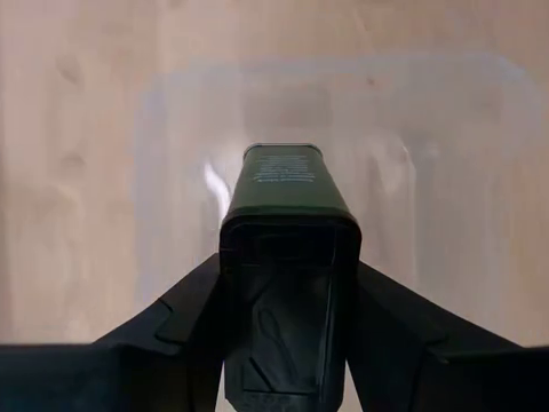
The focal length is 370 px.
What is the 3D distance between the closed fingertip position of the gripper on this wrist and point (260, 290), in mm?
28

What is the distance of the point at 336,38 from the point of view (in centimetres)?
20.6

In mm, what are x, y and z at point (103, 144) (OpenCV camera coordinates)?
(-96, -34, 201)

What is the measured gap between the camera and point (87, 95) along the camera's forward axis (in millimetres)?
201

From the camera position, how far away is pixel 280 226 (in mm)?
79

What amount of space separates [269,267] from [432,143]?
0.160 meters

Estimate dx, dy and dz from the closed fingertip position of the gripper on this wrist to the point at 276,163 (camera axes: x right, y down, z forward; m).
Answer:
(-0.001, -0.034, 0.014)

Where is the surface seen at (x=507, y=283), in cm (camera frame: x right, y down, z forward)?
(12.6, 4.2, 20.8)

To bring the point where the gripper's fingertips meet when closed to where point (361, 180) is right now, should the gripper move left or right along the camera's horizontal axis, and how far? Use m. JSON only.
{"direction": "right", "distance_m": 0.045}

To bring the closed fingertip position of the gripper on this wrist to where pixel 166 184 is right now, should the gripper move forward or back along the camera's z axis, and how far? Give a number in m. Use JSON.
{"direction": "forward", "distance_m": 0.093}

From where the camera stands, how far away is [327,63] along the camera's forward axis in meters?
0.206

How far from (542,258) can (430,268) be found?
2.37 inches

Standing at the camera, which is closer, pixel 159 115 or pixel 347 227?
pixel 347 227

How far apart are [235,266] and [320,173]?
0.145ft

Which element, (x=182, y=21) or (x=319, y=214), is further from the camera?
(x=182, y=21)

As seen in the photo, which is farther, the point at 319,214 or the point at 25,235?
the point at 25,235

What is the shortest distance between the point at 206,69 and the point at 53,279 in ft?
0.481

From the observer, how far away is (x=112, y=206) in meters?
0.201

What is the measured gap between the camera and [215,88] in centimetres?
20.4

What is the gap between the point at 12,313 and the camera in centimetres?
19.8

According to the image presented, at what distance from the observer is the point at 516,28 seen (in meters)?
0.210

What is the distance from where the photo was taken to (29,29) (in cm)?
20.0

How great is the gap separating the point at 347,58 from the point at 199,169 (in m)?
0.101

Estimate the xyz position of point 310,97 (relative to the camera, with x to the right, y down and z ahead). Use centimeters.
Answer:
(1.9, -5.9, 20.6)
